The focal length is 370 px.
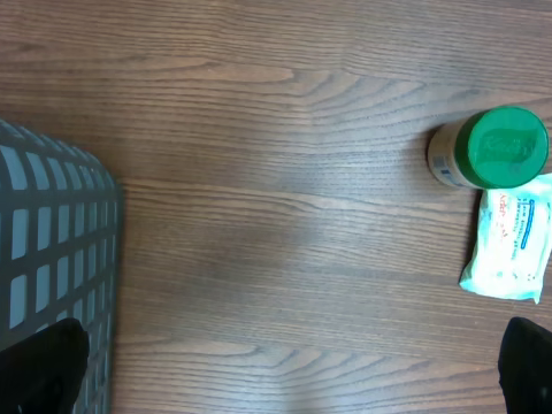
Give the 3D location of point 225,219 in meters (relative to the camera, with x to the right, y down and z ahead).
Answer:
(-0.051, 0.012, 0.383)

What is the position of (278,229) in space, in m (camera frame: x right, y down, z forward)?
(0.003, 0.023, 0.382)

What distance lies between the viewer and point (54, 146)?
10.04 inches

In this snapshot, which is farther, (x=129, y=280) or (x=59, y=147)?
(x=129, y=280)

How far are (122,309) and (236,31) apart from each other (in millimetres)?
307

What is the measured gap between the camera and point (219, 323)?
1.280ft

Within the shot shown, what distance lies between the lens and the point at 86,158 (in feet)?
1.03

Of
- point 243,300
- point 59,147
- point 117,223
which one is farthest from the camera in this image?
point 243,300

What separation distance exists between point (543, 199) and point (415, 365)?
0.684ft

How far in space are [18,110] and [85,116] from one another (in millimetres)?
68

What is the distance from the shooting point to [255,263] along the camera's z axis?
0.39 m

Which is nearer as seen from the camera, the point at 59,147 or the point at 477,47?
the point at 59,147

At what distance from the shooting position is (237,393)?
39.5 centimetres

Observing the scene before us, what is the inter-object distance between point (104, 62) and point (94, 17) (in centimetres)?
4.4

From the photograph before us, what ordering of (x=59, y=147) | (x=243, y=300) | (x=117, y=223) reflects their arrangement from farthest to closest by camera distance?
1. (x=243, y=300)
2. (x=117, y=223)
3. (x=59, y=147)

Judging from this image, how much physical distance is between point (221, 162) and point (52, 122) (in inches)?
6.93

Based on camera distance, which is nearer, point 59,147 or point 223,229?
point 59,147

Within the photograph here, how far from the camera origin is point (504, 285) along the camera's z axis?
1.192 feet

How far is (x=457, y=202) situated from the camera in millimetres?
377

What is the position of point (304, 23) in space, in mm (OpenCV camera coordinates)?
(28, -181, 368)

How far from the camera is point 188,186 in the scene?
0.38 meters

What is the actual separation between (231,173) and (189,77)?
0.340ft

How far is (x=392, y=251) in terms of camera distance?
38.2 cm
